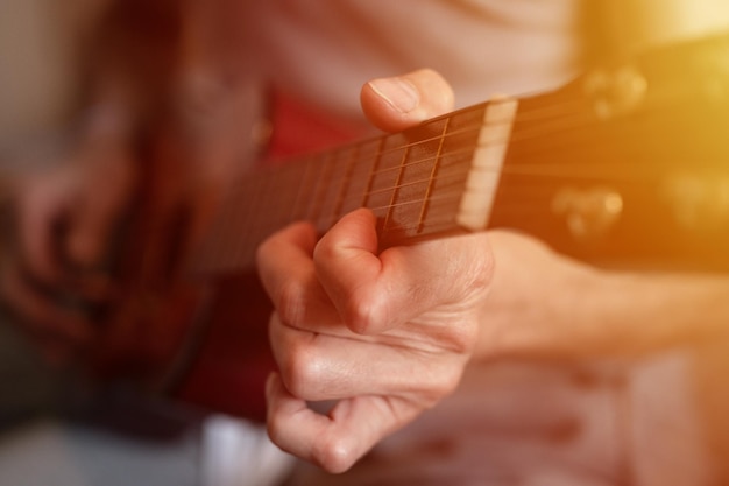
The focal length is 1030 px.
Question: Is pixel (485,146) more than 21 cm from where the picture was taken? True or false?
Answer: True.

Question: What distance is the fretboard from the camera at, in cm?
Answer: About 42.2 cm.

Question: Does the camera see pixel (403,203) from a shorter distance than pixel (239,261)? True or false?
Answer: True.

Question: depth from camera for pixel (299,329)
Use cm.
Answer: About 42.9 cm.

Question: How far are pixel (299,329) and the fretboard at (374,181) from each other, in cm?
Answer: About 6.9 cm.

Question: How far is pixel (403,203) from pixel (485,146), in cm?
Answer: About 3.9 cm.

